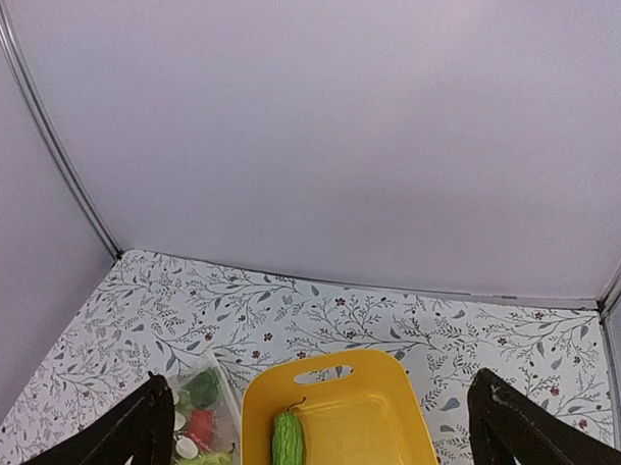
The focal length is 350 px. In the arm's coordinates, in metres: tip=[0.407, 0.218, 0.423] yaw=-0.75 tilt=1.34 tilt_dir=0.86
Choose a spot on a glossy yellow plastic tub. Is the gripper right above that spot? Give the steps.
Glossy yellow plastic tub: at (360, 418)
Going straight down, the gripper lands: below the picture
Error right in the picture ~ -0.005 m
Error up in the picture ~ 0.125 m
Picture right, in the arm's axes = (cos(yaw), sin(yaw)) = (cos(-0.75), sin(-0.75)) = (0.732, -0.682)
Picture up, in the arm's axes = (-sin(yaw), cos(yaw)) = (0.682, 0.732)
Move = error right * picture right + error up * picture up = -0.005 * (0.732, -0.682) + 0.125 * (0.682, 0.732) = (0.082, 0.095) m
New position = tip + move = (0.407, 0.218) + (0.082, 0.095) = (0.489, 0.313) m
Length of the move = sqrt(0.082**2 + 0.095**2) = 0.125 m
Lined up (within 0.02 m)? 0.125 >= 0.02, so no
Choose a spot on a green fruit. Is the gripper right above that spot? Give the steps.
Green fruit: at (288, 429)
Going straight down, the gripper lands: below the picture
Error right in the picture ~ -0.104 m
Error up in the picture ~ 0.103 m
Picture right, in the arm's axes = (cos(yaw), sin(yaw)) = (cos(-0.75), sin(-0.75)) = (0.732, -0.682)
Picture up, in the arm's axes = (-sin(yaw), cos(yaw)) = (0.682, 0.732)
Move = error right * picture right + error up * picture up = -0.104 * (0.732, -0.682) + 0.103 * (0.682, 0.732) = (-0.006, 0.146) m
New position = tip + move = (0.407, 0.218) + (-0.006, 0.146) = (0.401, 0.364) m
Length of the move = sqrt((-0.006)**2 + 0.146**2) = 0.146 m
Lined up (within 0.02 m)? 0.146 >= 0.02, so no
